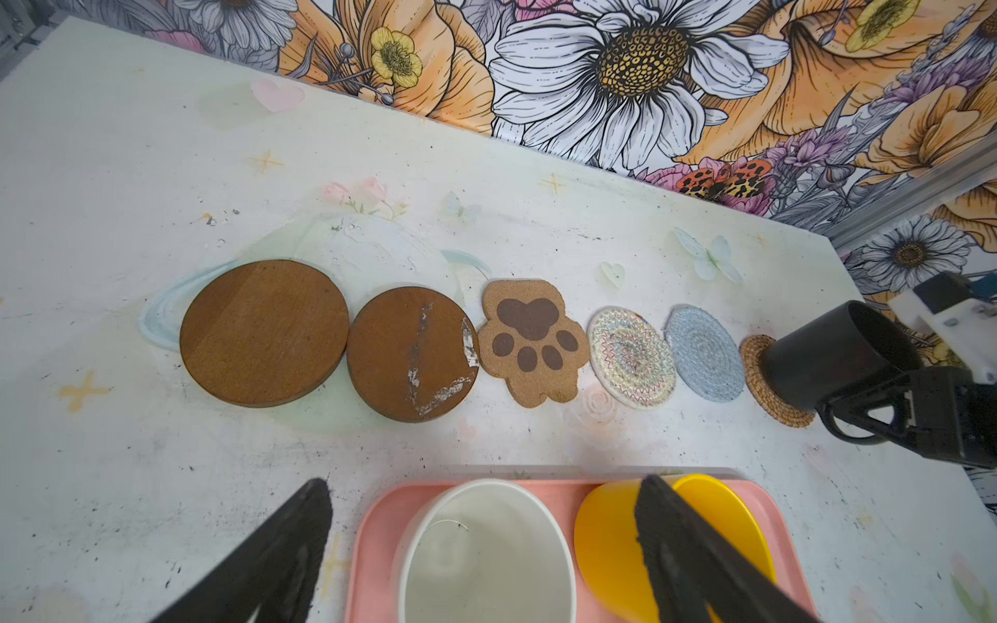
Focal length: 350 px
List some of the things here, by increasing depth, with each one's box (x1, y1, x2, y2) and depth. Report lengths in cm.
pink tray: [345, 480, 816, 623]; 21.6 cm
yellow cup: [574, 474, 775, 623]; 22.2 cm
white cup: [395, 479, 576, 623]; 23.2 cm
round wooden coaster: [179, 260, 349, 407]; 25.9 cm
brown cork coaster: [347, 287, 479, 423]; 28.5 cm
paw-shaped coaster: [478, 280, 589, 408]; 33.5 cm
multicolored woven coaster: [588, 307, 676, 410]; 36.4 cm
multicolored woven coaster: [665, 306, 745, 402]; 40.1 cm
brown cork coaster: [739, 334, 815, 428]; 43.7 cm

